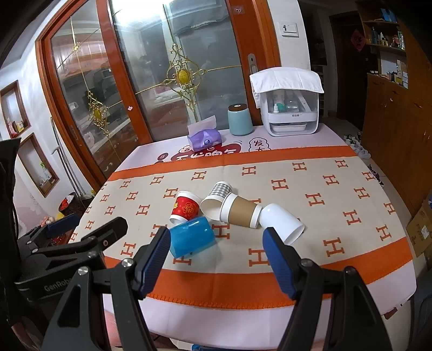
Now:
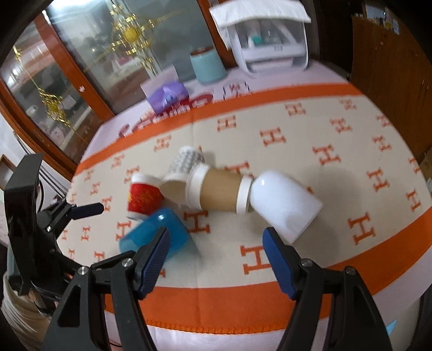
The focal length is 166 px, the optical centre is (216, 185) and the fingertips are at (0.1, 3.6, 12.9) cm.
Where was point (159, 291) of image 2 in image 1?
[184, 274]
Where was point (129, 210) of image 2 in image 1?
[173, 214]
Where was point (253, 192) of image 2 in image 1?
[262, 215]
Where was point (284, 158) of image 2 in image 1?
[284, 198]
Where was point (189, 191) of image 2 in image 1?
[222, 209]
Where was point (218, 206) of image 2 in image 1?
[237, 222]
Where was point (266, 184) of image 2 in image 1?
[270, 211]
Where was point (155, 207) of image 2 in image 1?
[193, 216]
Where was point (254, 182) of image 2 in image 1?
[263, 209]
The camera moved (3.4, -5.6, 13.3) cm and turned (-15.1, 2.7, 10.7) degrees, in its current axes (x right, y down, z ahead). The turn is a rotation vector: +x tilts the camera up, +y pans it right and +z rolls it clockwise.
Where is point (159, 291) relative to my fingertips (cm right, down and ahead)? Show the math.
Same point in image 1: (184, 274)
Lens distortion: too large to triangulate
Estimated depth ≈ 21.4 cm
Right of the camera ≈ -9.0 cm
Down from the camera ≈ 16.8 cm
Offset = (right, down, depth) − fingertips = (-9.0, 16.8, 21.4) − (0.1, 3.6, 12.9) = (-9.1, 13.2, 8.5) cm
Between the fingers? no
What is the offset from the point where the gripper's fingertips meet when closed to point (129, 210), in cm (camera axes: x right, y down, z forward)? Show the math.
Same point in image 1: (173, 214)
Lens distortion: too large to triangulate
Estimated depth ≈ 24.7 cm
Right of the camera ≈ -14.6 cm
Down from the camera ≈ 4.1 cm
Offset = (right, down, depth) − fingertips = (-14.6, 4.1, 24.7) − (0.1, 3.6, 12.9) = (-14.7, 0.5, 11.8) cm
Between the fingers? no
